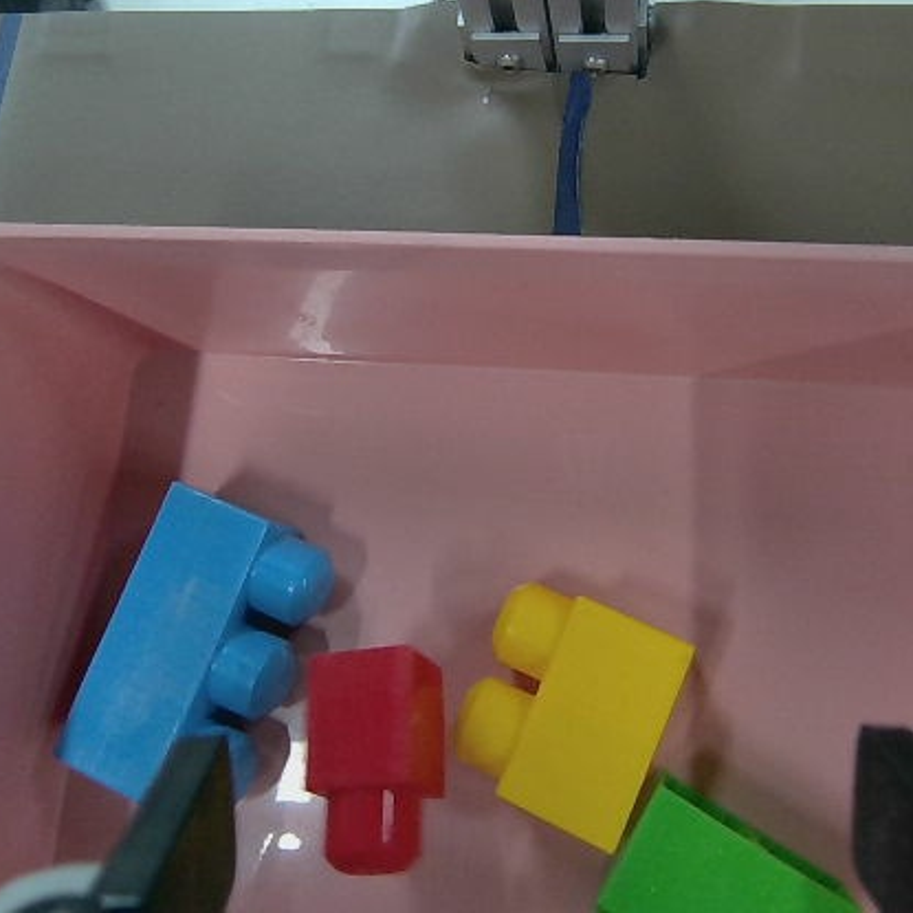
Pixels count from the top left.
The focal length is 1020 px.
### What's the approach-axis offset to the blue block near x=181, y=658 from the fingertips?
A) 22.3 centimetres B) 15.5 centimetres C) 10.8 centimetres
B)

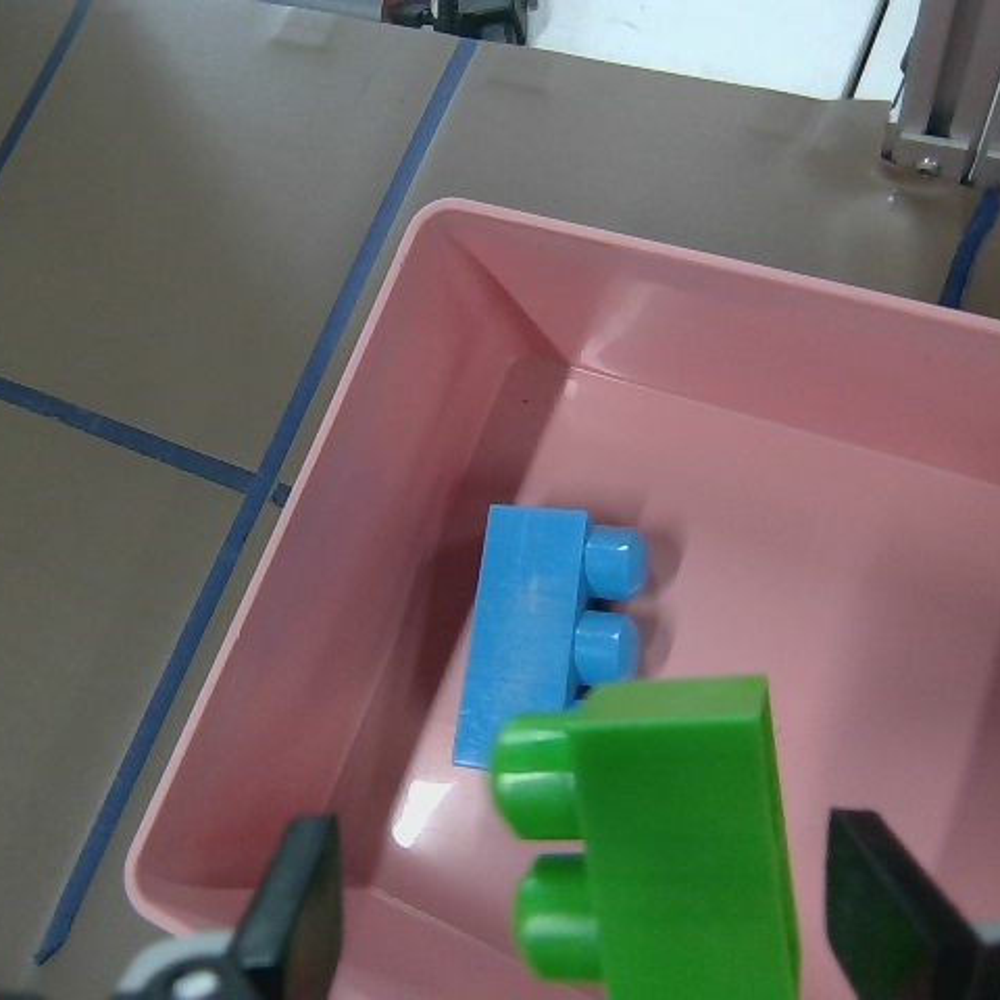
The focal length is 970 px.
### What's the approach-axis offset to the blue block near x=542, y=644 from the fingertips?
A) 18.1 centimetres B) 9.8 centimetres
A)

